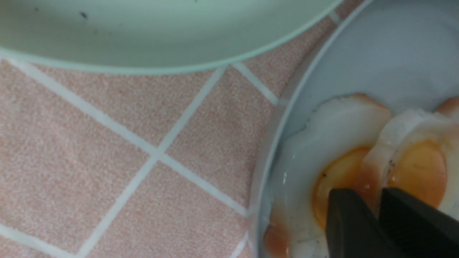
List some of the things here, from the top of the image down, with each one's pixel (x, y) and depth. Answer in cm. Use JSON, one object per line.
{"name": "light green plate", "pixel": [142, 37], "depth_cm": 8.5}
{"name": "gray plate", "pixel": [403, 55], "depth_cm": 13.5}
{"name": "fried egg", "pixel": [416, 153], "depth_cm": 12.4}
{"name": "fried egg", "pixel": [328, 154], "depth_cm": 12.2}

